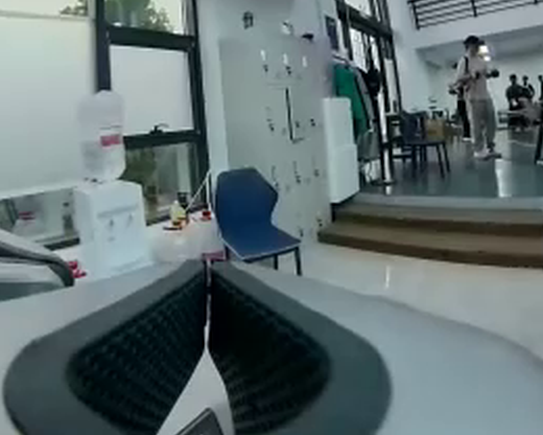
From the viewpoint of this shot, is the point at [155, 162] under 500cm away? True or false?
true
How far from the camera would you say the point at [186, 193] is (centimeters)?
249.8cm
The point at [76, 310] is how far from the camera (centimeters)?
7.2cm
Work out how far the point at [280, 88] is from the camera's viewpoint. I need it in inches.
88.9in
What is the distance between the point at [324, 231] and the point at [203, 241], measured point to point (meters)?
1.179m
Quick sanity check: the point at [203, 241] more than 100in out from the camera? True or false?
false
